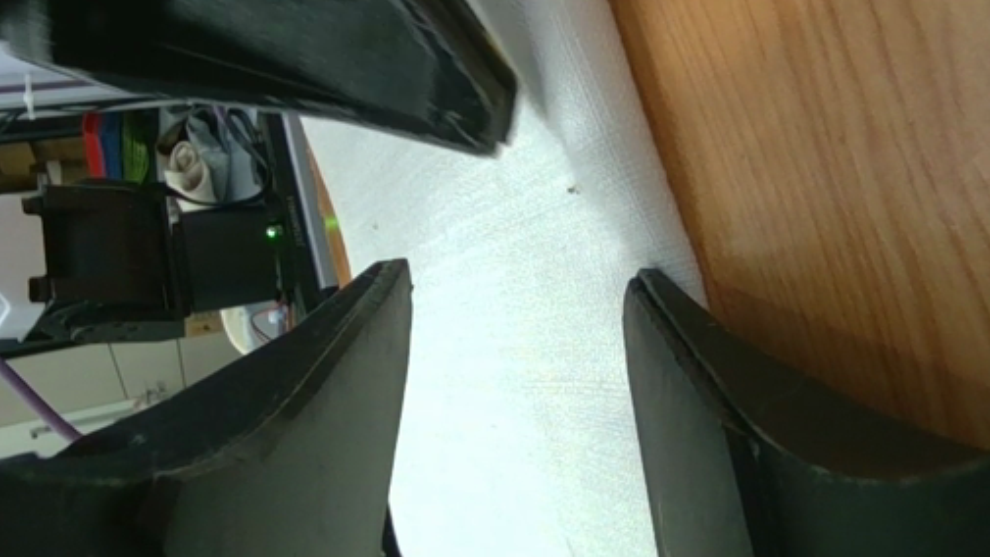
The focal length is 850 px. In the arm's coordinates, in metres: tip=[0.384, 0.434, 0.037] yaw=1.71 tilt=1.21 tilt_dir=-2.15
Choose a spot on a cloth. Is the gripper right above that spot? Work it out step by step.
Cloth: pixel (528, 228)
Where the gripper would land: (611, 259)
Offset right in the image ≈ -0.033 m
Offset up in the image ≈ -0.002 m
Image right, in the arm's axes = (cos(yaw), sin(yaw)) = (cos(1.71), sin(1.71)) = (-0.139, 0.990)
Image up, in the arm's axes = (-sin(yaw), cos(yaw)) = (-0.990, -0.139)
Move = offset right × image right + offset up × image up = -0.033 × (-0.139, 0.990) + (-0.002) × (-0.990, -0.139) = (0.007, -0.032) m
New position = tip + move = (0.384, 0.434) + (0.007, -0.032) = (0.391, 0.402) m
Distance to move = √(0.007² + (-0.032)²) = 0.033 m
Lined up (within 0.02 m)? 0.033 ≥ 0.02, so no
